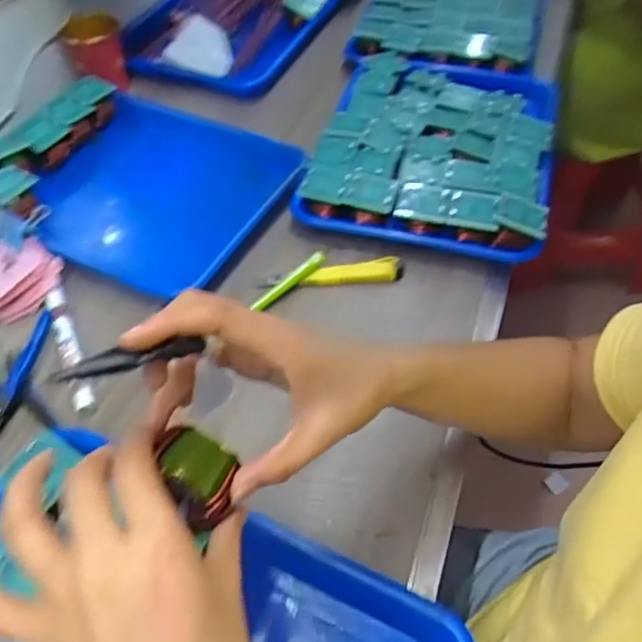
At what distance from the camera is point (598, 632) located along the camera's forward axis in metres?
0.255

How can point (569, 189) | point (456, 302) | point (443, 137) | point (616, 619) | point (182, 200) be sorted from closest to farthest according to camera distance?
point (616, 619), point (456, 302), point (443, 137), point (182, 200), point (569, 189)

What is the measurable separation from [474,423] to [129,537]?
0.782 ft

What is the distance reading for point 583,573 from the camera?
0.946 ft

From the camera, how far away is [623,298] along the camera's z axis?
1.549 meters

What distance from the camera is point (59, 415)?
467 millimetres

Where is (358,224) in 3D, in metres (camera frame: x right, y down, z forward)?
(0.037, -0.095, 0.583)

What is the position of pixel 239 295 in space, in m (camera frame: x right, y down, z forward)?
(-0.087, -0.027, 0.625)

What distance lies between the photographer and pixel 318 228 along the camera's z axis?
1.950 feet

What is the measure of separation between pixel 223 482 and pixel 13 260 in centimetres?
39.6

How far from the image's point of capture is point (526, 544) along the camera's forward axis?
531mm

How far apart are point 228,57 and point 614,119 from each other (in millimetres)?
790

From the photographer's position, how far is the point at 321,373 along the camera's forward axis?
10.83 inches

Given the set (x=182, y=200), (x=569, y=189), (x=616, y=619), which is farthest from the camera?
(x=569, y=189)

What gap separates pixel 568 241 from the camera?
146.3 cm

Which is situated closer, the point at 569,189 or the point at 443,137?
the point at 443,137

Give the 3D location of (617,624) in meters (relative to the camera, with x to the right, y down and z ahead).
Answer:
(0.125, 0.128, 0.248)

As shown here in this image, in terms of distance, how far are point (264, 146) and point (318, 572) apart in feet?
1.588

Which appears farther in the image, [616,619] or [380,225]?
[380,225]

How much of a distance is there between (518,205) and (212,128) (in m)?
0.380

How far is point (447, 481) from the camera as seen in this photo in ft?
1.456

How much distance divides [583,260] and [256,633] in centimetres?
137.1

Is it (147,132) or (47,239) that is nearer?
(47,239)
